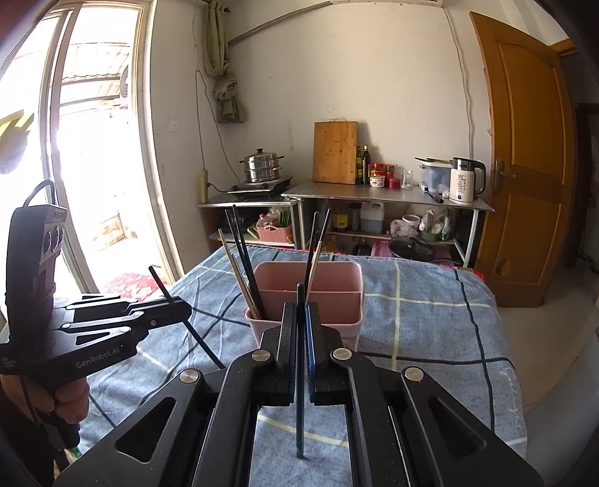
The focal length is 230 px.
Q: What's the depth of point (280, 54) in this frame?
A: 1.25 meters.
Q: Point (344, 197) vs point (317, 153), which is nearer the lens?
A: Point (344, 197).
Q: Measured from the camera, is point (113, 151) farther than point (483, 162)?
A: Yep.
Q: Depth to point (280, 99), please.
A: 1.43 meters.
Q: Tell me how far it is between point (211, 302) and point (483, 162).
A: 1.74 meters.
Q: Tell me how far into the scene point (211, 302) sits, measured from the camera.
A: 0.47 meters.
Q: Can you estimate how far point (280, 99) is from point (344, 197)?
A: 0.96 meters.
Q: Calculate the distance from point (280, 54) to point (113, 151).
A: 2.62 meters.
